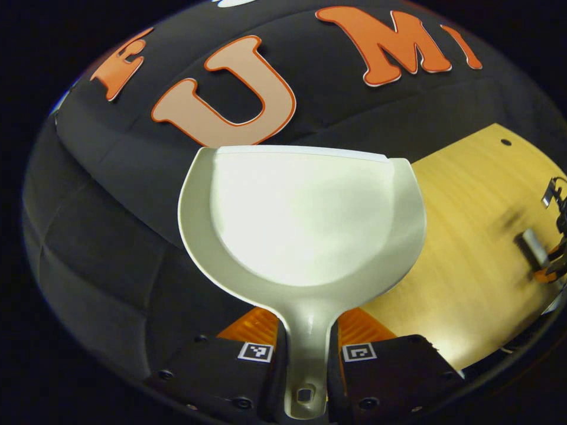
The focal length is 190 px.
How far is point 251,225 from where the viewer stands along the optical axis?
0.508 feet

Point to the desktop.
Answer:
(475,236)

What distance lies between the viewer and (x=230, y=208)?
6.25 inches

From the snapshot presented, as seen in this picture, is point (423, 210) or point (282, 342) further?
point (423, 210)

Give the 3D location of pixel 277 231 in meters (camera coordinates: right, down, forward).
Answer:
(-0.005, 0.017, 0.154)

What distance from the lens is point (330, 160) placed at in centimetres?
16.0

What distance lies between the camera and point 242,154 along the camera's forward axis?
16.7 centimetres

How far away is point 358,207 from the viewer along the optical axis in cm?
15.5

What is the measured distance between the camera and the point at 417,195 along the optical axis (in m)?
0.130

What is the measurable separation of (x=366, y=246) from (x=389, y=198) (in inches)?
2.19

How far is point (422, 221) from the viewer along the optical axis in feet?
0.393

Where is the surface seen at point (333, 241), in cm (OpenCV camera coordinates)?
(4.1, 2.7, 15.0)

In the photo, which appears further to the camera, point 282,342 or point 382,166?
point 382,166

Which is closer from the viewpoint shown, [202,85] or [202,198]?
[202,198]

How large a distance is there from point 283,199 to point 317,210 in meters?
0.030

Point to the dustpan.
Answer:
(304, 224)

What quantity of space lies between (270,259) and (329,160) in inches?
4.32

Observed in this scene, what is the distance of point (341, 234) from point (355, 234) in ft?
0.043

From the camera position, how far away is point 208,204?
0.519 ft
